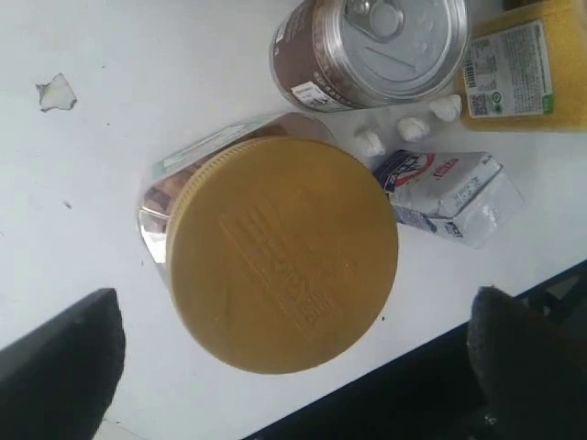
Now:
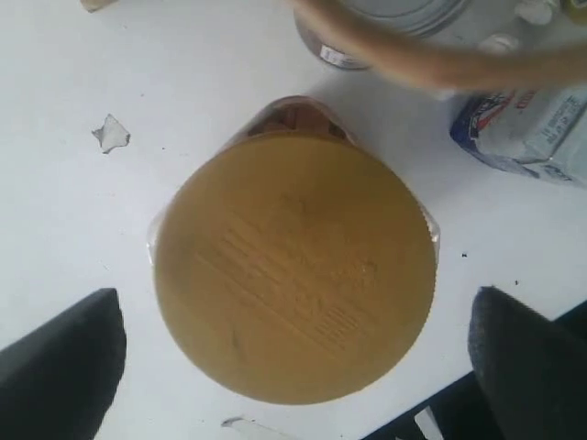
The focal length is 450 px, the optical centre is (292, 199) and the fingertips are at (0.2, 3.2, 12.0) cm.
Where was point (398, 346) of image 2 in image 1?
[353, 334]
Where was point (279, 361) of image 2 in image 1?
[259, 331]
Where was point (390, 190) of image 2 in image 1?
[380, 207]
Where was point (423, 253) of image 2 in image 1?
[390, 262]
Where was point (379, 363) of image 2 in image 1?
[335, 345]
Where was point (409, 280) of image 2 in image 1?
[375, 281]
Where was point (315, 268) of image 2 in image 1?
[312, 256]
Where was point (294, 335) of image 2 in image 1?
[279, 310]
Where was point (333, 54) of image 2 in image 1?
[313, 91]
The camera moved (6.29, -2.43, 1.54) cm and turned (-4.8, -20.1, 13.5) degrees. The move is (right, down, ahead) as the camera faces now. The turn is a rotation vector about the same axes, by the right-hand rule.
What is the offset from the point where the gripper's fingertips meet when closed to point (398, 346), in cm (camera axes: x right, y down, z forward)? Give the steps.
Same point in image 1: (353, 334)
Lens distortion: small
Corrected for the turn = (353, 334) rotated by (4.8, 20.1, -13.5) degrees = (555, 269)
Shift in x = 555 − 398 = 157 px
Pixels from centre = 555 − 292 = 263 px
Depth = (focal length × move right − pixels from centre × move ahead) ÷ shift = (450 × 6.29 − 263 × 1.54) ÷ 157 = (2830.5 − 405.02) ÷ 157 = 2425.48 ÷ 157 = 15.4 cm
Right of the camera = (x − centre x) × depth ÷ focal length = (398 − 292) × 15.4 ÷ 450 = 3.6 cm
Down from the camera = (y − centre y) × depth ÷ focal length = (346 − 199) × 15.4 ÷ 450 = 5.0 cm
From the fingertips = (right, down, depth) − fingertips = (3.6, 5.0, 15.4) − (0.2, 3.2, 12.0) = (3.4, 1.8, 3.4) cm
If I closed now, would that point be between the fingertips? no
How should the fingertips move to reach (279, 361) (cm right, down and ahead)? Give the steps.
Same point in image 1: (259, 331)
Lens distortion: small
Corrected for the turn = (259, 331) rotated by (4.8, 20.1, -13.5) degrees = (447, 281)
Shift in x = 447 − 279 = 168 px
Pixels from centre = 447 − 292 = 155 px
Depth = (focal length × move right − pixels from centre × move ahead) ÷ shift = (450 × 6.29 − 155 × 1.54) ÷ 168 = (2830.5 − 238.7) ÷ 168 = 2591.8 ÷ 168 = 15.4 cm
Right of the camera = (x − centre x) × depth ÷ focal length = (279 − 292) × 15.4 ÷ 450 = -0.4 cm
Down from the camera = (y − centre y) × depth ÷ focal length = (361 − 199) × 15.4 ÷ 450 = 5.5 cm
From the fingertips = (right, down, depth) − fingertips = (-0.4, 5.5, 15.4) − (0.2, 3.2, 12.0) = (-0.6, 2.3, 3.4) cm
If I closed now, would that point be between the fingertips? no
